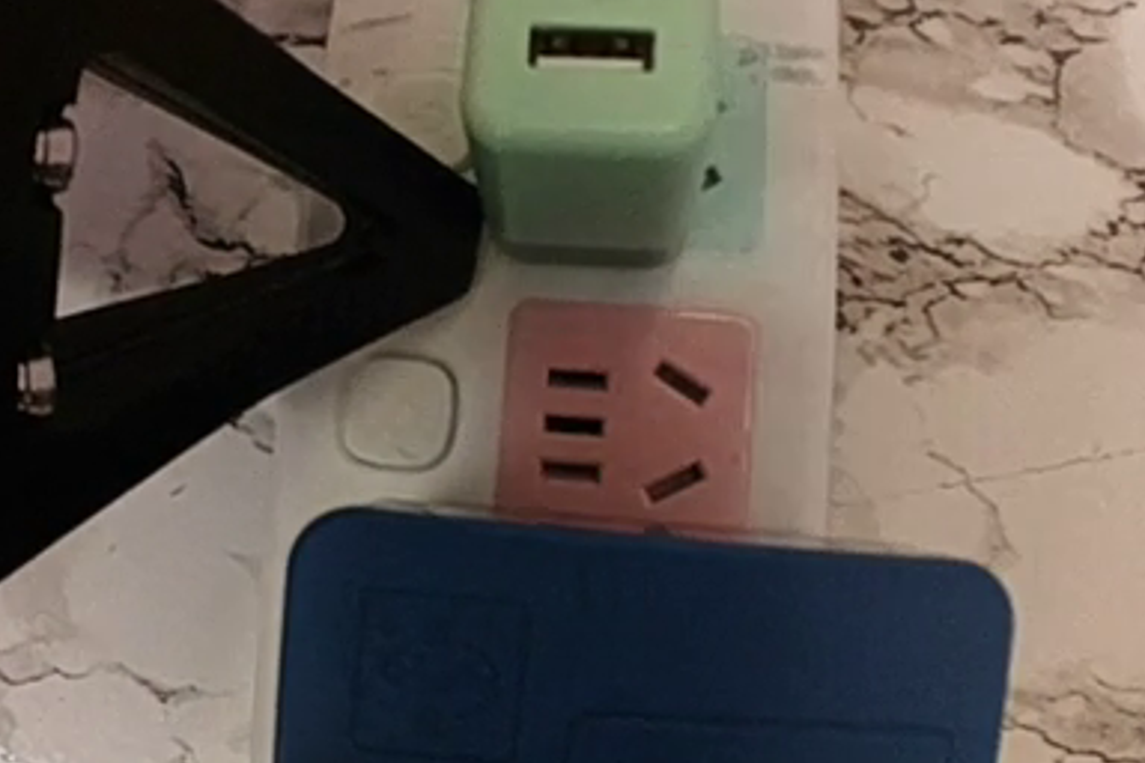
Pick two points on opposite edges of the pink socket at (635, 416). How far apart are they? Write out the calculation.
Real span ≈ 3.3 cm
Edges: (501, 406), (748, 425)
Apparent span = √((748 − 501)² + (425 − 406)²) = 248 px
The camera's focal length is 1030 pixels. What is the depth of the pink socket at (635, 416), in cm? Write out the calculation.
Depth = focal length × real span ÷ apparent span = 1030 × 3.3 ÷ 248 = 13.7 cm
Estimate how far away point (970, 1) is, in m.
0.178
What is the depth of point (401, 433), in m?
0.138
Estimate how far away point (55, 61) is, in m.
0.077
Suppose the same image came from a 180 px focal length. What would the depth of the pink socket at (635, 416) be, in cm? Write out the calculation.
Depth = focal length × real span ÷ apparent span = 180 × 3.3 ÷ 248 = 2.4 cm
